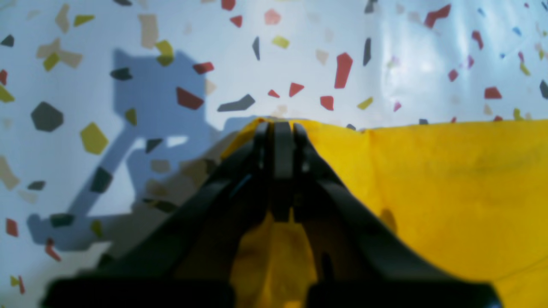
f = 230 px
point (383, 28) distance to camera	13.6 cm
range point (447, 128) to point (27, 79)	22.5 cm
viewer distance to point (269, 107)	12.6 cm
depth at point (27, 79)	10.8 cm
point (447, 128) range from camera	14.0 cm
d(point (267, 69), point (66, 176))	11.3 cm
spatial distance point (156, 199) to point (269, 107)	7.5 cm
